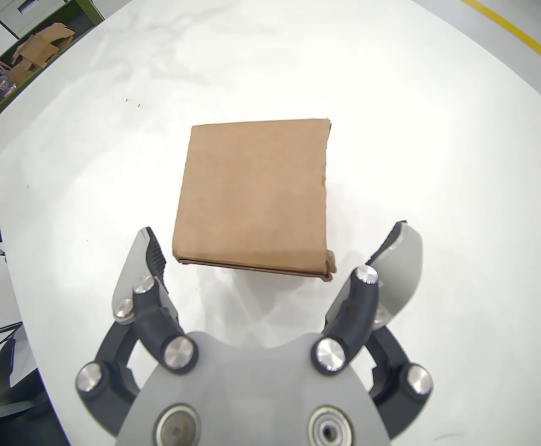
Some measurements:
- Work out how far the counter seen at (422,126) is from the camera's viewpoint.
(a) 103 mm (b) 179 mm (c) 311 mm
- (b) 179 mm
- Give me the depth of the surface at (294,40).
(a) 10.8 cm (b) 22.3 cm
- (b) 22.3 cm
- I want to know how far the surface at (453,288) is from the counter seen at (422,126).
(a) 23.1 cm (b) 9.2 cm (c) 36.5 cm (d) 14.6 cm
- (d) 14.6 cm
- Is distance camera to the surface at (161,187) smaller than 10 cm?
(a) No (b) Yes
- (a) No
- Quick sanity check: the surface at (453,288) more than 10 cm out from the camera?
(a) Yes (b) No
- (a) Yes
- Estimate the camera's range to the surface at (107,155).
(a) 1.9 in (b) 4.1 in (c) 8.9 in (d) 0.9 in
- (c) 8.9 in
